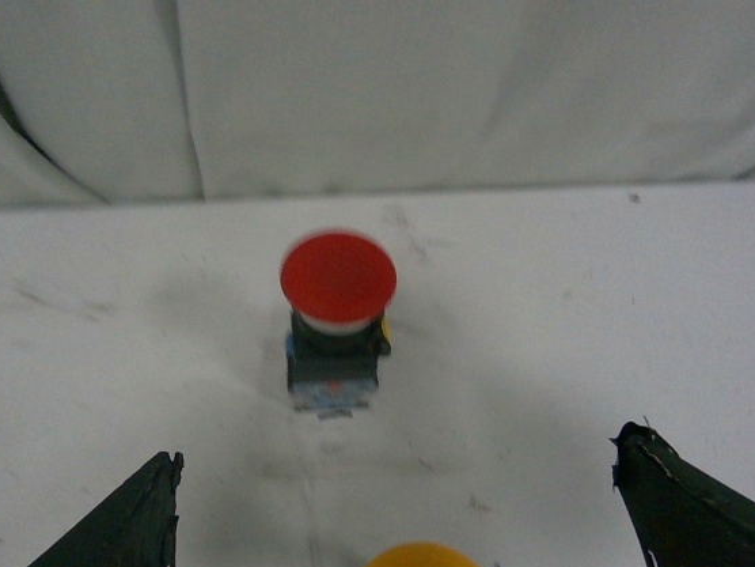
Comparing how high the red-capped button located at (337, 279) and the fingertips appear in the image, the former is higher.
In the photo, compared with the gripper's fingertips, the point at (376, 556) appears lower.
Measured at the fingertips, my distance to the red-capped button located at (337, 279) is 8.5 centimeters.
